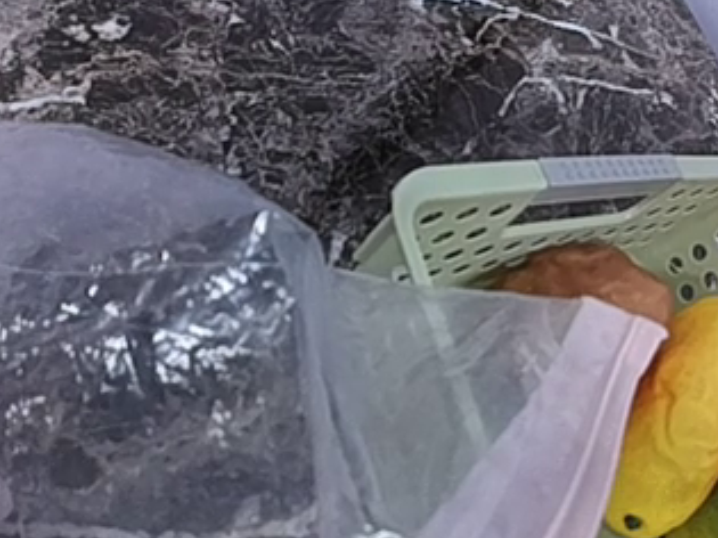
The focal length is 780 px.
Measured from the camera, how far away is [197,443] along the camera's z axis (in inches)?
9.71

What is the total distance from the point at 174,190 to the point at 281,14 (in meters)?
0.115

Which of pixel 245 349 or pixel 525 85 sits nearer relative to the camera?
pixel 245 349

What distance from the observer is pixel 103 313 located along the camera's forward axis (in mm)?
247

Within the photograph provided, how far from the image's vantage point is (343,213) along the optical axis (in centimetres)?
31.3

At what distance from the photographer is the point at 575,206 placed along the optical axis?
0.278m

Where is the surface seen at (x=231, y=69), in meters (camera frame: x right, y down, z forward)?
(-0.054, -0.083, 0.317)

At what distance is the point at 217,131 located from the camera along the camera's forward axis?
11.87 inches

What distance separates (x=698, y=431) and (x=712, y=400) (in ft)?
0.049

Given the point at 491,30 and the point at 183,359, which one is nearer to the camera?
the point at 183,359

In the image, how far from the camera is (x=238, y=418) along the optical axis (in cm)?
25.5

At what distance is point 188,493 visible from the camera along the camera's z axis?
0.239 meters

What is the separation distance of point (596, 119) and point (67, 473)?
0.332 meters

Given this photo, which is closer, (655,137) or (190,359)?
(190,359)

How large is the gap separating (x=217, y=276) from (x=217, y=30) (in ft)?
0.389

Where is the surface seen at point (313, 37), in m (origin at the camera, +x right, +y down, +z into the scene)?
(-0.022, -0.105, 0.346)

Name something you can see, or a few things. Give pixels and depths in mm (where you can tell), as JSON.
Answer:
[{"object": "basket", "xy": [586, 176], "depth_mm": 263}, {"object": "clear dotted zip-top bag", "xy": [51, 338]}]

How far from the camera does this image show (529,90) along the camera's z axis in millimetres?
404
